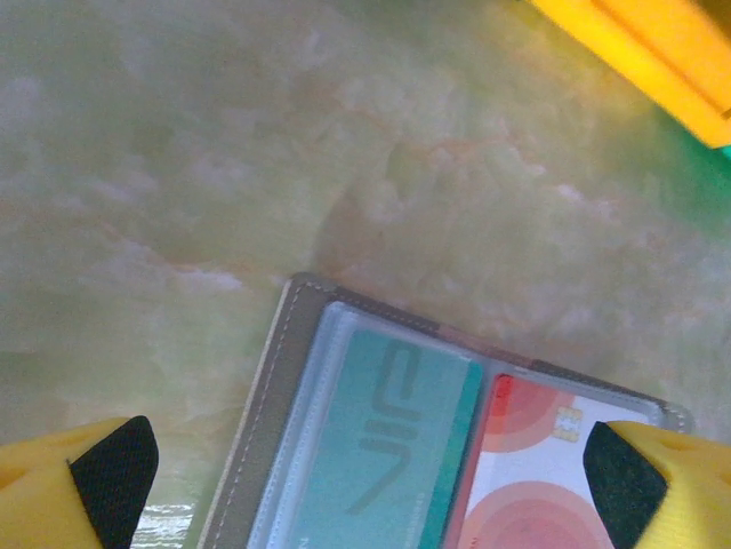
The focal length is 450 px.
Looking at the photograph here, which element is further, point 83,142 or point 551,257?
point 551,257

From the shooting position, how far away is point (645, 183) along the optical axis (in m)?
0.22

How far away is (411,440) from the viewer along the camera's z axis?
14.8 cm

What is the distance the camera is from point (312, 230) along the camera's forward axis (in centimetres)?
14.3

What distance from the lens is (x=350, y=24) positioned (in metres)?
0.15

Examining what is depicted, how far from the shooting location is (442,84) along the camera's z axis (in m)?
0.17

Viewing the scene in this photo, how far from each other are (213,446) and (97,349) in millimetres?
42

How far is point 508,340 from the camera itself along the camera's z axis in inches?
7.05

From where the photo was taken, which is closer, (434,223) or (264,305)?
(264,305)

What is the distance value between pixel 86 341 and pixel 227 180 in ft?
0.19

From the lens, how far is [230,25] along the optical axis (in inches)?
5.20

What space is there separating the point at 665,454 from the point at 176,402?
0.379 feet

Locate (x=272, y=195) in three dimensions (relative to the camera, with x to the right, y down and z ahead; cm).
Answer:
(-2.9, -2.4, 13.8)

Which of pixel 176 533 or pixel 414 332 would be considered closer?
pixel 176 533

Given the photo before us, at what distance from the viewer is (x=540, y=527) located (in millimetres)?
171

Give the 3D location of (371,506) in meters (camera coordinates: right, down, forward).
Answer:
(0.002, 0.074, 0.142)

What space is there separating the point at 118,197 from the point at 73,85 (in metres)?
0.03

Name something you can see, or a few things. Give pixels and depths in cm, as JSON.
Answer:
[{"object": "teal credit card", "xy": [388, 446], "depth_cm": 14.4}]
